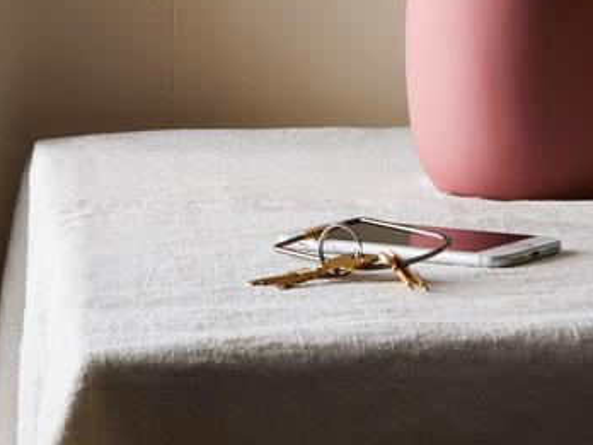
1. Determine whether the smartphone is positioned at a distance of less than 0.5 metres from the camera. (yes/no)
no
2. Which is the closer of the two, the spot at column 440, row 57 or the spot at column 232, row 67?
In the depth comparison of the spot at column 440, row 57 and the spot at column 232, row 67, the closer one is the spot at column 440, row 57.
3. Give me the depth of the matte porcelain vase at column 525, row 34. Report lengths in meters.
The matte porcelain vase at column 525, row 34 sits 1.33 metres from the camera.
4. How far away does the key ring at column 348, row 227 sit from the point where this was shot (meters)?
The depth of the key ring at column 348, row 227 is 1.21 metres.
5. How far away does the spot at column 312, row 292 sit from the point where this was shot (meters)?
In this image, the depth of the spot at column 312, row 292 is roughly 1.13 metres.
6. Give me the depth of the spot at column 552, row 99. Report lengths in meters.
The z-distance from the camera to the spot at column 552, row 99 is 1.33 metres.
